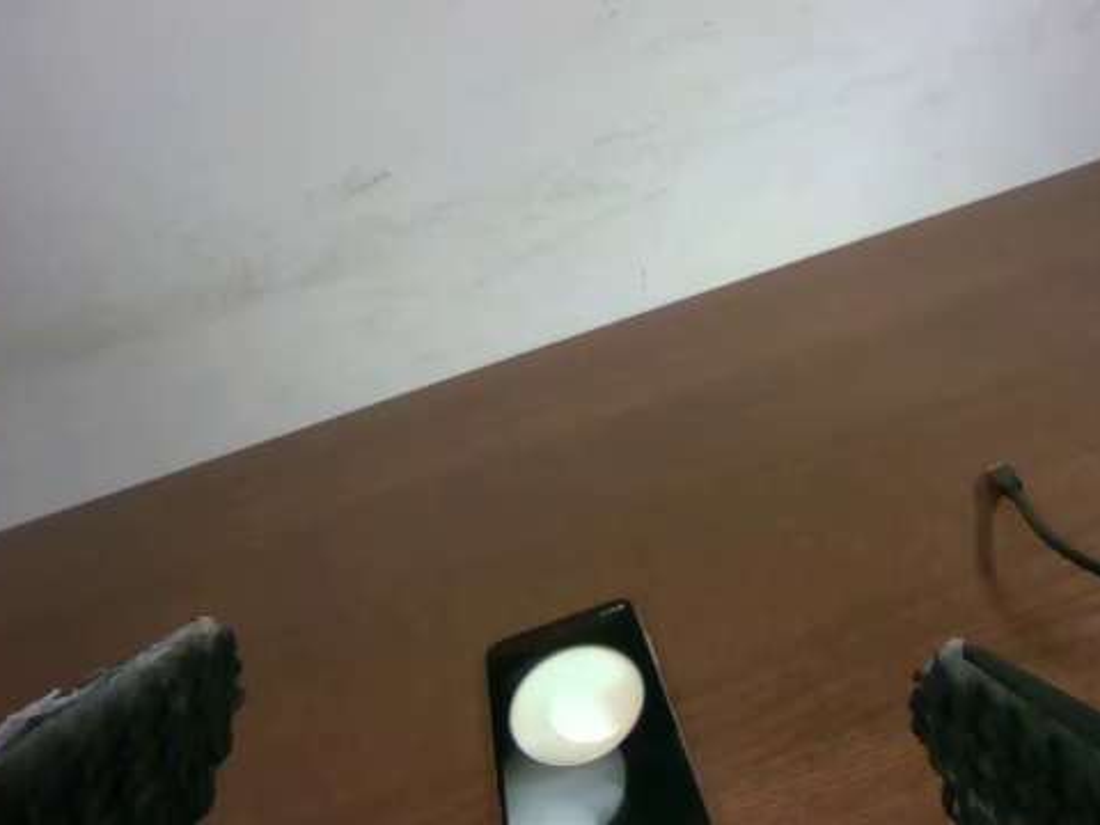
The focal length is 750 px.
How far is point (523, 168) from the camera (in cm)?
57.4
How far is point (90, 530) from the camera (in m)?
0.570
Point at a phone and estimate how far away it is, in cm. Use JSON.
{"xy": [631, 789], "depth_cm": 26.6}
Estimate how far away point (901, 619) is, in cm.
29.8
